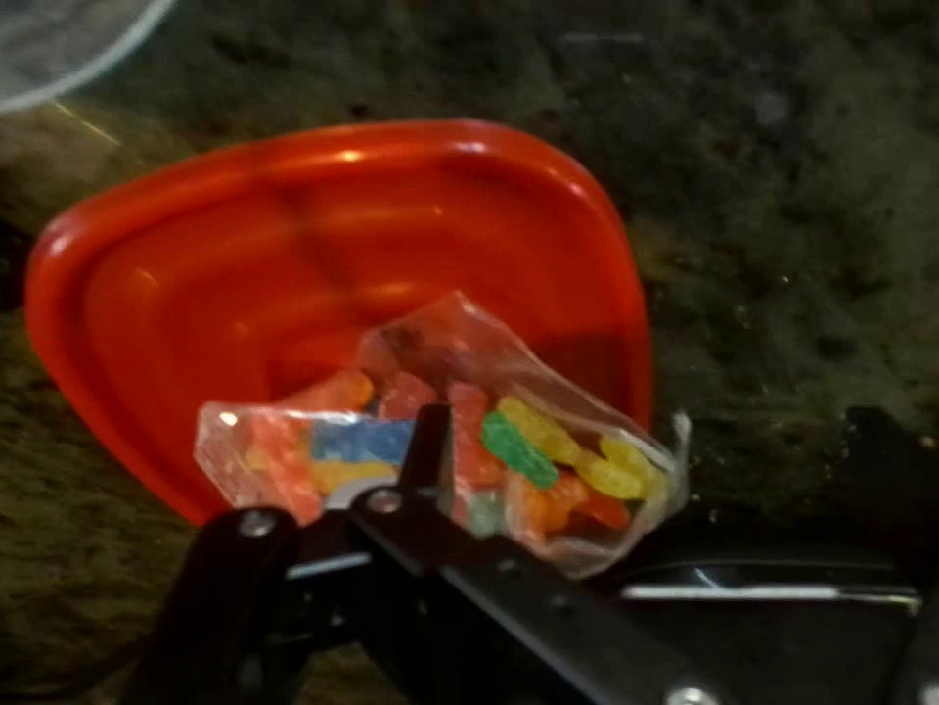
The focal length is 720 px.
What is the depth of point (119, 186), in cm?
16.3
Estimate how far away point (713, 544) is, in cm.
25.0
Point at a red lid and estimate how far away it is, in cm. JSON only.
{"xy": [344, 235], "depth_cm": 17.6}
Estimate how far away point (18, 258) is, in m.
0.18
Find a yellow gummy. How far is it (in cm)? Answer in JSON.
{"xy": [610, 478], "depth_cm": 19.7}
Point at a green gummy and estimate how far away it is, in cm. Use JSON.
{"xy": [517, 451], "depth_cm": 19.2}
